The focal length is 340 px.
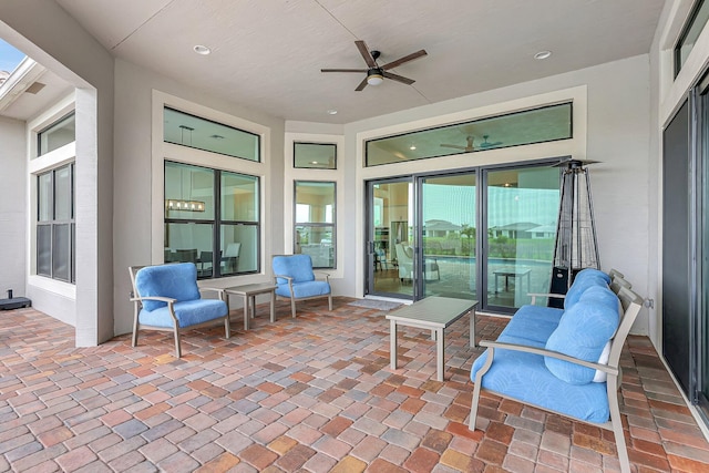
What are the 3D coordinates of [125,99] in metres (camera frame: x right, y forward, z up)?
(-2.70, 4.06, 1.62)

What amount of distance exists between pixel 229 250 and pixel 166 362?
8.15 ft

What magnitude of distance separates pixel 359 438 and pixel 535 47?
4174mm

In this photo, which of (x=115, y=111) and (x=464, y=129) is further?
(x=464, y=129)

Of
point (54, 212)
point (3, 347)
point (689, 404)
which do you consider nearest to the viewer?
point (689, 404)

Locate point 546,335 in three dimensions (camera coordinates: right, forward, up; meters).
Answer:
(1.44, 2.58, -0.74)

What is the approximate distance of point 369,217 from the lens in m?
6.24

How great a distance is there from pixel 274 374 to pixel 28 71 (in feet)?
15.0

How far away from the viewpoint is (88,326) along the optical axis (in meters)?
3.65

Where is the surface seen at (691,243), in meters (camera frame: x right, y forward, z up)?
(2.33, 2.38, -0.05)

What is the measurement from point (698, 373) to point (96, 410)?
404 centimetres

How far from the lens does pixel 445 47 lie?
3.74 m

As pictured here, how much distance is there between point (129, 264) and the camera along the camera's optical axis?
13.6ft

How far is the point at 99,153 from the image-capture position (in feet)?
12.0

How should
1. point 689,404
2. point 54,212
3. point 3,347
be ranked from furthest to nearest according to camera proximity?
point 54,212 > point 3,347 > point 689,404

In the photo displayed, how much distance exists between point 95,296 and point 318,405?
9.40 ft

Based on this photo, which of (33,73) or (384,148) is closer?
(33,73)

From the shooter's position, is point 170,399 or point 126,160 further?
point 126,160

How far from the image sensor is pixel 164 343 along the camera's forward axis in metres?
3.72

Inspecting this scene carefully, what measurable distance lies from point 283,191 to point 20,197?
4172 millimetres

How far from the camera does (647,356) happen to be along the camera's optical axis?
10.9ft

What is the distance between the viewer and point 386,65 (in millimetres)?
3541

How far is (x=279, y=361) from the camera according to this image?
3232mm
